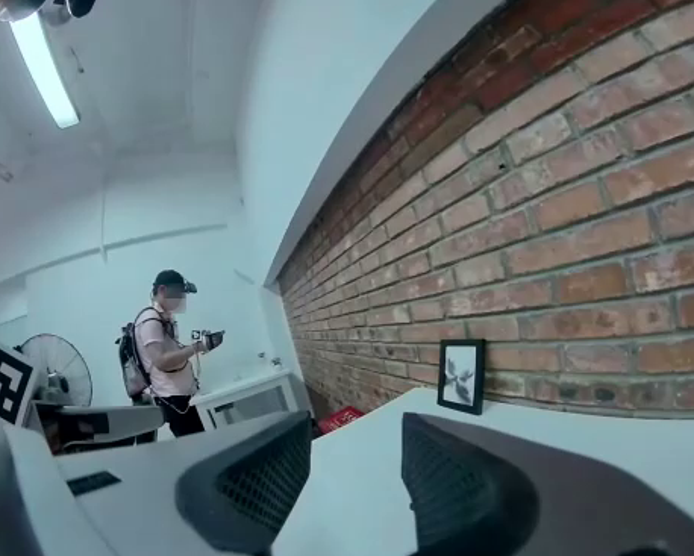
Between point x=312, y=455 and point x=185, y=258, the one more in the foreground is point x=312, y=455.
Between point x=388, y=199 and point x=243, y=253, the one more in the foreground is point x=388, y=199.
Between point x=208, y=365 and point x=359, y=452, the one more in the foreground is point x=359, y=452.
